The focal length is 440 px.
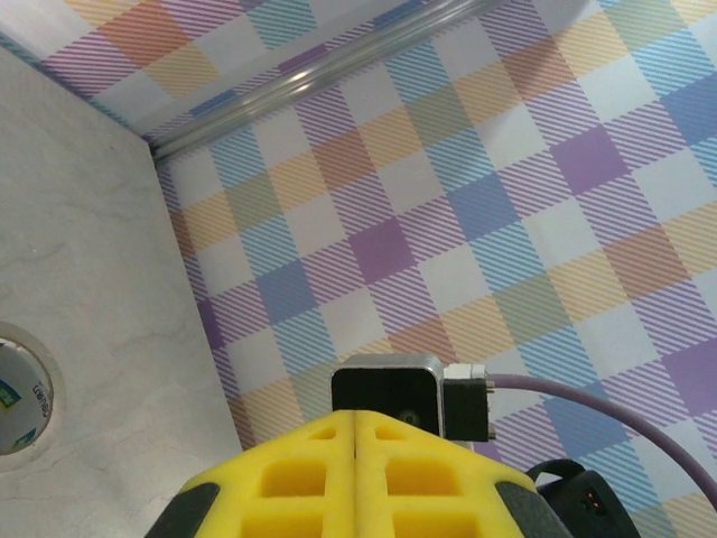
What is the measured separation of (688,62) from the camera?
676 mm

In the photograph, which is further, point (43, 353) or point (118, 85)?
point (118, 85)

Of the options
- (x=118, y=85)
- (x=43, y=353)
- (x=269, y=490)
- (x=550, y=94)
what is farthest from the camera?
(x=550, y=94)

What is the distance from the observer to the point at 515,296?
676 millimetres

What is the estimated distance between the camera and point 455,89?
29.32 inches

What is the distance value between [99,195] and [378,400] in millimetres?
532

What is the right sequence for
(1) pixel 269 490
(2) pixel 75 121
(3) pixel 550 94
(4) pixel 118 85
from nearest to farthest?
(1) pixel 269 490 → (2) pixel 75 121 → (4) pixel 118 85 → (3) pixel 550 94

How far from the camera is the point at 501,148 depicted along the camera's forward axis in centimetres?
71.4

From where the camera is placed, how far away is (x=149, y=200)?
67.7 cm

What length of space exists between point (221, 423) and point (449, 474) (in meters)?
0.607

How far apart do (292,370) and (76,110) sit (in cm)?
48.7

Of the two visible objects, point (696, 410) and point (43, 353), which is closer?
point (43, 353)

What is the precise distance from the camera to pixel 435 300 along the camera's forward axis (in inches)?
27.49

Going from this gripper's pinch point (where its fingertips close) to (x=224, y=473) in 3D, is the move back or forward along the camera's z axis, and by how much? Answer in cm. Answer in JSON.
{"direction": "back", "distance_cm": 2.7}

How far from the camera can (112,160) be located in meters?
0.619

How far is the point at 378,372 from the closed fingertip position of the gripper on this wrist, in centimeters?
7.6

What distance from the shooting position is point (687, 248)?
0.637 meters

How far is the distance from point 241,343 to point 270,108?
422 millimetres

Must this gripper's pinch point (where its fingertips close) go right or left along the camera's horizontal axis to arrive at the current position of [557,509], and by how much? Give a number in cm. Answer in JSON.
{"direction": "right", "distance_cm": 10.1}

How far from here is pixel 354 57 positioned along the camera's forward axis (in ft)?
2.496

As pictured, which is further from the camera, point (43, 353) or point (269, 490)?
point (43, 353)

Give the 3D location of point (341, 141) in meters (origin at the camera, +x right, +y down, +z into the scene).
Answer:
(-0.019, -0.225, 0.770)

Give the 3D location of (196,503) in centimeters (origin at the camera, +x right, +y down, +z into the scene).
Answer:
(-2.1, 3.1, 5.8)

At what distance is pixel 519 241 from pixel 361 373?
23.02 inches

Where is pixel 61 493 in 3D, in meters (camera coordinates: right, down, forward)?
(-0.232, 0.178, 0.346)

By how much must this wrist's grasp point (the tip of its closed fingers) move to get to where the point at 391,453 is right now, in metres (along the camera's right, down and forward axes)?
(0.006, -0.005, -0.021)

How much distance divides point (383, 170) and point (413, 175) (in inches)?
2.05
